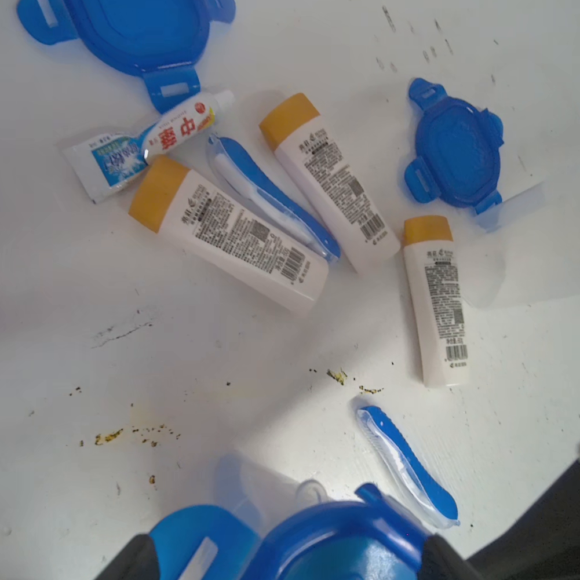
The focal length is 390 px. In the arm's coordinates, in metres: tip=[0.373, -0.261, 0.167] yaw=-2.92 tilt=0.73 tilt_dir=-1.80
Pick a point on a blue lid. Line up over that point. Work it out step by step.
Blue lid: pixel (135, 4)
Where the gripper would land: (184, 459)
Error right in the picture ~ -0.042 m
Error up in the picture ~ 0.255 m
Picture right, in the arm's axes = (cos(yaw), sin(yaw)) = (cos(-2.92), sin(-2.92)) = (-0.976, -0.220)
Picture up, in the arm's axes = (-sin(yaw), cos(yaw)) = (0.220, -0.976)
Move = error right * picture right + error up * picture up = -0.042 * (-0.976, -0.220) + 0.255 * (0.220, -0.976) = (0.097, -0.240) m
New position = tip + move = (0.373, -0.261) + (0.097, -0.240) = (0.470, -0.501) m
Length of the move = sqrt(0.097**2 + (-0.240)**2) = 0.259 m
Lined up before the move (within 0.02 m)? 0.259 >= 0.02, so no
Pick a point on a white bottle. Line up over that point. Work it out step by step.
White bottle: pixel (182, 207)
Where the gripper would land: (184, 459)
Error right in the picture ~ -0.010 m
Error up in the picture ~ 0.134 m
Picture right, in the arm's axes = (cos(yaw), sin(yaw)) = (cos(-2.92), sin(-2.92)) = (-0.976, -0.220)
Picture up, in the arm's axes = (-sin(yaw), cos(yaw)) = (0.220, -0.976)
Move = error right * picture right + error up * picture up = -0.010 * (-0.976, -0.220) + 0.134 * (0.220, -0.976) = (0.039, -0.129) m
New position = tip + move = (0.373, -0.261) + (0.039, -0.129) = (0.412, -0.390) m
Length of the move = sqrt(0.039**2 + (-0.129)**2) = 0.135 m
Lined up before the move (within 0.02 m)? 0.135 >= 0.02, so no
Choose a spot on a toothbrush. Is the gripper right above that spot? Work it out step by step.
Toothbrush: pixel (437, 501)
Where the gripper would land: (184, 459)
Error right in the picture ~ 0.179 m
Error up in the picture ~ -0.034 m
Picture right, in the arm's axes = (cos(yaw), sin(yaw)) = (cos(-2.92), sin(-2.92)) = (-0.976, -0.220)
Picture up, in the arm's axes = (-sin(yaw), cos(yaw)) = (0.220, -0.976)
Move = error right * picture right + error up * picture up = 0.179 * (-0.976, -0.220) + (-0.034) * (0.220, -0.976) = (-0.182, -0.006) m
New position = tip + move = (0.373, -0.261) + (-0.182, -0.006) = (0.191, -0.267) m
Length of the move = sqrt((-0.182)**2 + (-0.006)**2) = 0.182 m
Lined up (within 0.02 m)? 0.182 >= 0.02, so no
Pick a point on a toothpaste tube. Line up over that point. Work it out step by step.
Toothpaste tube: pixel (108, 159)
Where the gripper would land: (184, 459)
Error right in the picture ~ -0.051 m
Error up in the picture ~ 0.160 m
Picture right, in the arm's axes = (cos(yaw), sin(yaw)) = (cos(-2.92), sin(-2.92)) = (-0.976, -0.220)
Picture up, in the arm's axes = (-sin(yaw), cos(yaw)) = (0.220, -0.976)
Move = error right * picture right + error up * picture up = -0.051 * (-0.976, -0.220) + 0.160 * (0.220, -0.976) = (0.085, -0.145) m
New position = tip + move = (0.373, -0.261) + (0.085, -0.145) = (0.458, -0.406) m
Length of the move = sqrt(0.085**2 + (-0.145)**2) = 0.168 m
Lined up before the move (within 0.02 m)? 0.168 >= 0.02, so no
